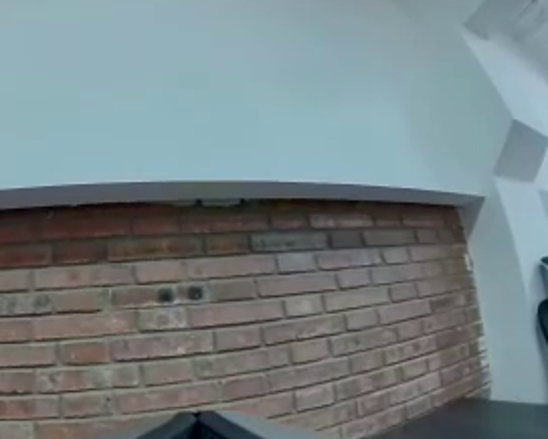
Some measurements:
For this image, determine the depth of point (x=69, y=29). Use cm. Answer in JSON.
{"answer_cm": 64.2}
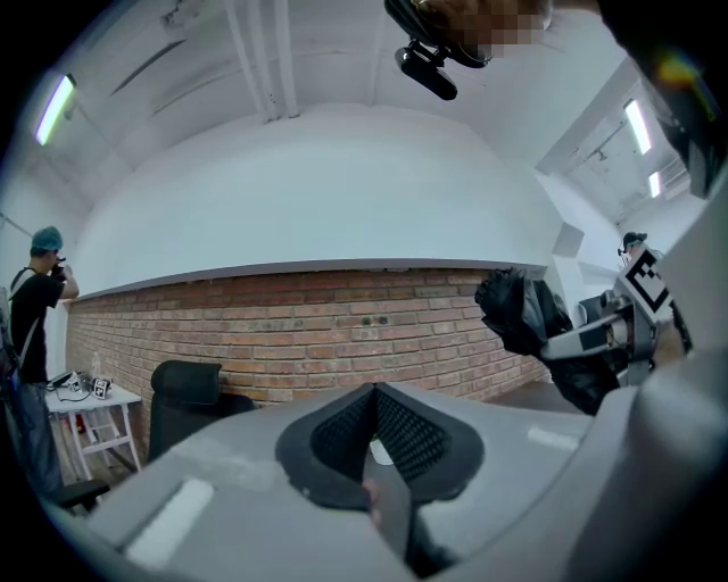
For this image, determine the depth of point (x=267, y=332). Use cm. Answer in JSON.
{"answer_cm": 65.5}
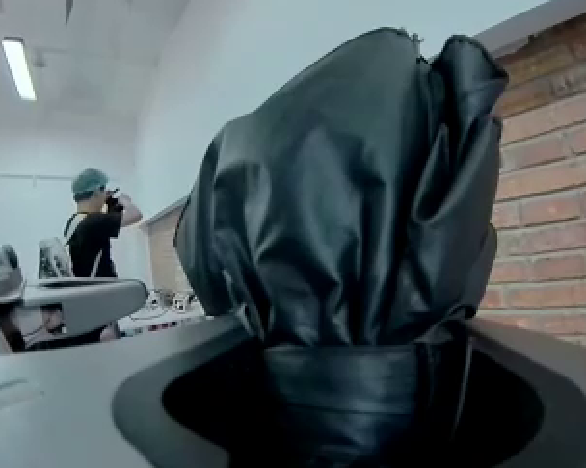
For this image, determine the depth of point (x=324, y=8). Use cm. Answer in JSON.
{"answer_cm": 65.1}
